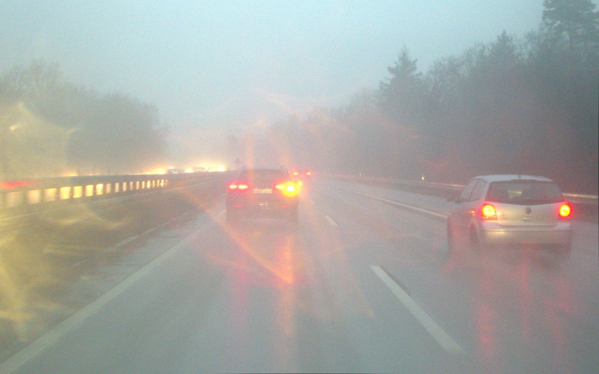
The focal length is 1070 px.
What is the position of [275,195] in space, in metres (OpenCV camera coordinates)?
(-0.54, 0.30, 25.92)

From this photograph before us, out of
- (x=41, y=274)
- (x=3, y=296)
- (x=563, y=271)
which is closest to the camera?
(x=3, y=296)

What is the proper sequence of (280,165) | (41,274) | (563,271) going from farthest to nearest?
(280,165)
(563,271)
(41,274)

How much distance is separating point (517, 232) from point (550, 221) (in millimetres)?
525

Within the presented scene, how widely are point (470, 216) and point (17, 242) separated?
21.9ft

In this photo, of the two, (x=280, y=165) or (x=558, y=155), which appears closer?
(x=558, y=155)

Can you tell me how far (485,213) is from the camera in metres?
16.2

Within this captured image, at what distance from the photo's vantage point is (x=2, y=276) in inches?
483

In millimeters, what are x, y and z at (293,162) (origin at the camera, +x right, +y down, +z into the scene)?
(-90, -507, 25860)

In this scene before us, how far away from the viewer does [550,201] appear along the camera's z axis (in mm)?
16149

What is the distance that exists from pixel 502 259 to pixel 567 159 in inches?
70.9

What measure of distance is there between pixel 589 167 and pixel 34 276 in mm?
8269

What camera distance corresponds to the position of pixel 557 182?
53.2 feet

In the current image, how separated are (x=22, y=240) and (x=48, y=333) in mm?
4462

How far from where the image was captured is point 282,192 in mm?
25931

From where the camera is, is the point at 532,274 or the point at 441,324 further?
the point at 532,274

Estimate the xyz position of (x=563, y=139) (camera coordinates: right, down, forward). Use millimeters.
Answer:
(4024, -652, 16159)

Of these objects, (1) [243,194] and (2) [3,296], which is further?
(1) [243,194]

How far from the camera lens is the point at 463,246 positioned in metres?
16.2

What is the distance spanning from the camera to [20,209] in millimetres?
16887

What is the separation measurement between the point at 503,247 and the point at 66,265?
21.7 ft

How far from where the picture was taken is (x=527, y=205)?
16.2 meters

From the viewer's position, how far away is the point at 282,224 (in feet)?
85.2
